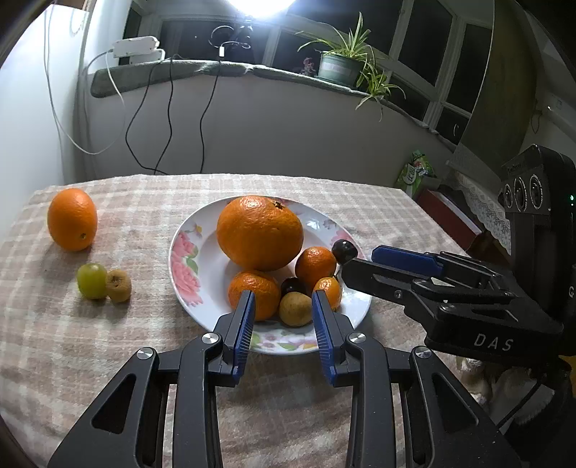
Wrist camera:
closer one (pixel (93, 247), pixel (326, 178)) = pixel (93, 247)
pixel (387, 253) z distance from camera = 16.6 centimeters
true distance pixel (372, 256) to pixel (174, 254) = 16.2 centimeters
